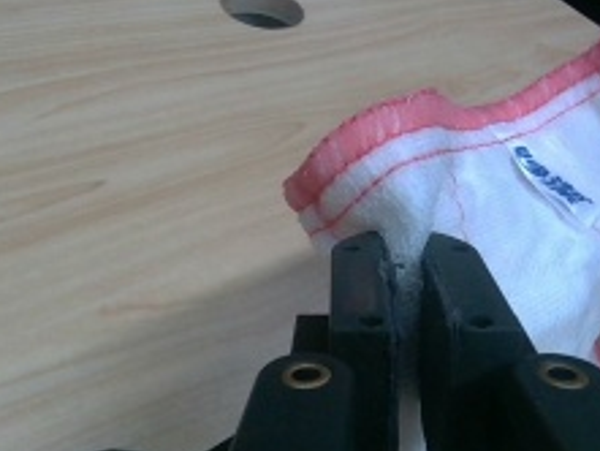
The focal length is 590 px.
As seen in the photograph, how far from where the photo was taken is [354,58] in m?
0.341

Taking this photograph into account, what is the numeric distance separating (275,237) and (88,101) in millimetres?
110

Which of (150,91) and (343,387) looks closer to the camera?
(343,387)

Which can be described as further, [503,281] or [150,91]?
[150,91]

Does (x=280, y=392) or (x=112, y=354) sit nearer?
(x=280, y=392)

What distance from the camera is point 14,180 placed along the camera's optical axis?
0.234 m

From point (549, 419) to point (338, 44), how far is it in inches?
12.39

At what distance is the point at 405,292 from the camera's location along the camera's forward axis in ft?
0.327

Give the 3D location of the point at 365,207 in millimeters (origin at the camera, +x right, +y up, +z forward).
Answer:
(12, 3, 107)

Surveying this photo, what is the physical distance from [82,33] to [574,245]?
0.887 ft

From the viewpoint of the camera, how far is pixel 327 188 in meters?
0.111

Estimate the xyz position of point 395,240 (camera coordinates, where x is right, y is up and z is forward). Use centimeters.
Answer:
(1.7, -0.3, 10.4)

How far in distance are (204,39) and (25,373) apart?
20.7 cm

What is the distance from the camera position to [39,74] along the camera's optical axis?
282mm

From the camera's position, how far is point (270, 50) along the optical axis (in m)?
0.330

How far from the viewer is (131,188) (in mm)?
241

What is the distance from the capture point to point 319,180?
0.368ft
